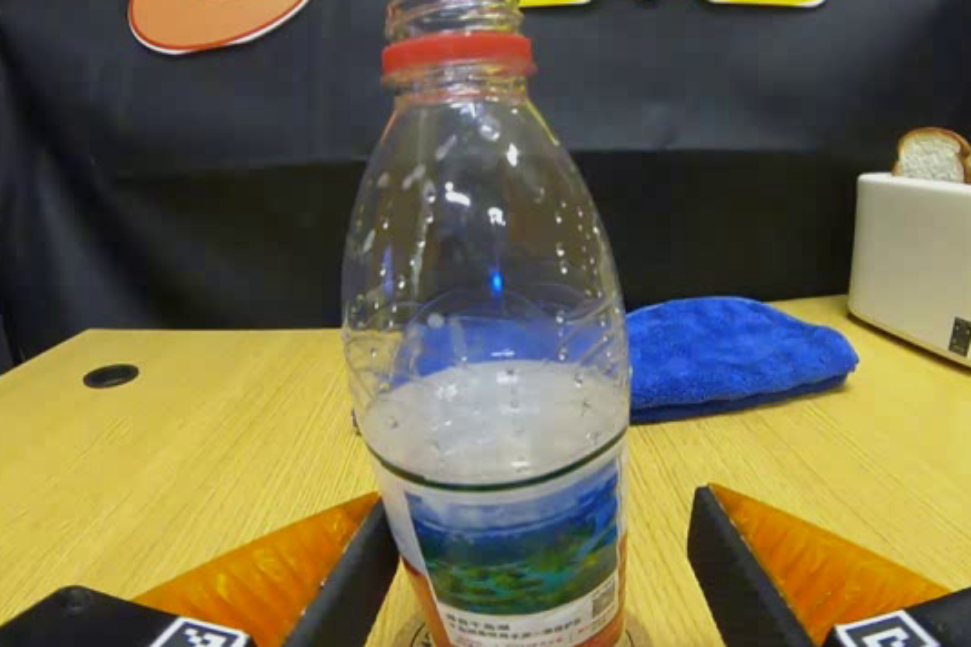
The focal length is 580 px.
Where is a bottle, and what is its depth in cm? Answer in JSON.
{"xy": [486, 322], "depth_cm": 10.1}
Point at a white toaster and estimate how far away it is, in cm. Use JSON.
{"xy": [962, 244], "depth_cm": 34.6}
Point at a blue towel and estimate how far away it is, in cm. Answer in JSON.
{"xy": [728, 353], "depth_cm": 35.5}
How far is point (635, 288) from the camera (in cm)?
53.4
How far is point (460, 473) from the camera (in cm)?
10.2
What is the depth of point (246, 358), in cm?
43.6
